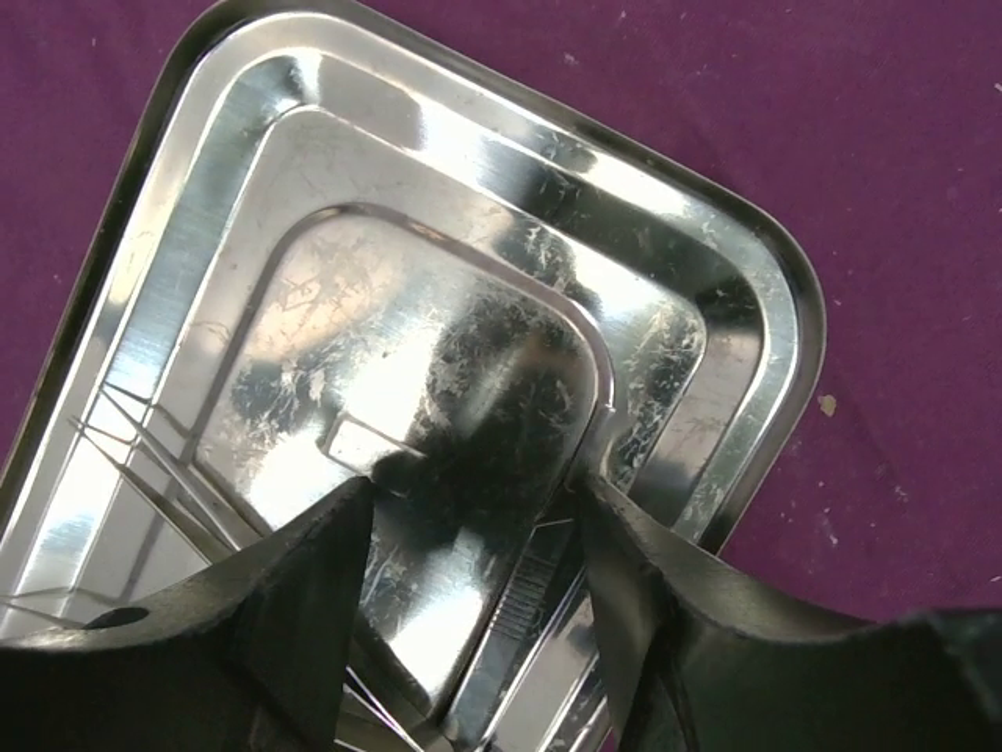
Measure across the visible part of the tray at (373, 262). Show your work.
Actual size ~ 17.7 cm
Edges: (81, 281), (727, 534)
Apparent size = sqrt((727 - 81)**2 + (534 - 281)**2) = 694 px
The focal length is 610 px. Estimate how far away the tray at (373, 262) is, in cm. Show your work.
Depth = focal length * actual size / apparent size = 610 * 17.7 / 694 = 15.6 cm
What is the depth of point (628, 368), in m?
0.14
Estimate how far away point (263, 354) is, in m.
0.15
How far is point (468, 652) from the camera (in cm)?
15.6
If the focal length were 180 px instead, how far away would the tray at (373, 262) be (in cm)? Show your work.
Depth = focal length * actual size / apparent size = 180 * 17.7 / 694 = 4.6 cm
